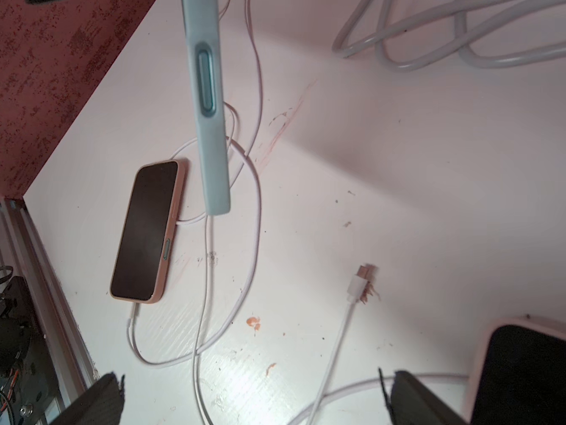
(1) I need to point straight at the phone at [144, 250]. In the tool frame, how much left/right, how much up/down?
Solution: left: 116mm; down: 70mm
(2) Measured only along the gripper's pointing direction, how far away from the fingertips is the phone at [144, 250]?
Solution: 200mm
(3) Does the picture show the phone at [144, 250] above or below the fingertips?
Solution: above
